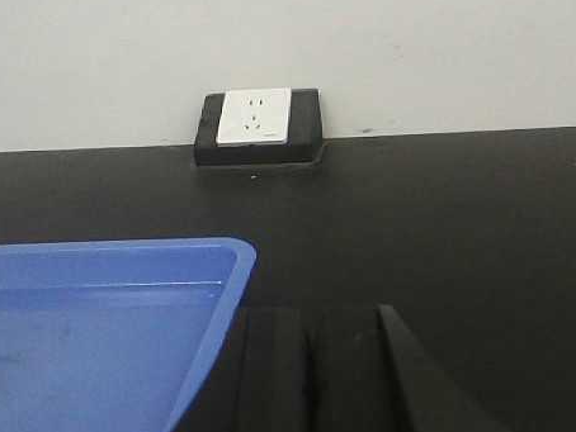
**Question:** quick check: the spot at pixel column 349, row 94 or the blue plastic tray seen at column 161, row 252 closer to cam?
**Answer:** blue plastic tray seen at column 161, row 252

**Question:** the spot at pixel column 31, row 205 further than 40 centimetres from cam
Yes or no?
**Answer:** Yes

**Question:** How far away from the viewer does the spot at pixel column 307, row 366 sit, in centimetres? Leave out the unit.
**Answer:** 9.8

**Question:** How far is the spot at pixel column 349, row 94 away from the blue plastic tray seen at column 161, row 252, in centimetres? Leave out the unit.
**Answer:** 38.9

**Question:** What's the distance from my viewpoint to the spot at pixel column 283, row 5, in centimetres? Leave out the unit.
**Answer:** 75.8

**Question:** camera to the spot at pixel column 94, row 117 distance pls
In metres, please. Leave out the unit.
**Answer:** 0.862

